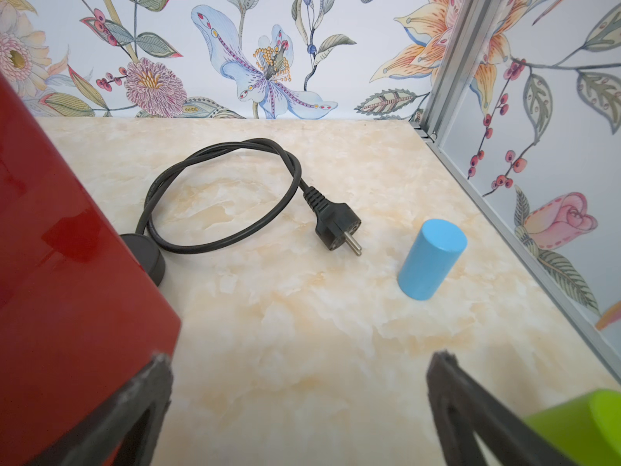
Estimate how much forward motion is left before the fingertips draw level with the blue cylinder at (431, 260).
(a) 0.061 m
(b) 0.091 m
(b)
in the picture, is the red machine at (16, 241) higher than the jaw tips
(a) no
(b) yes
(b)
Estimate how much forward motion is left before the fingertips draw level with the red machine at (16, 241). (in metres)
0.005 m
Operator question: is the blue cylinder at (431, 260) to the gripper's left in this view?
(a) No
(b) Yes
(a)
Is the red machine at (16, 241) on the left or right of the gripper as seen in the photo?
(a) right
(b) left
(b)
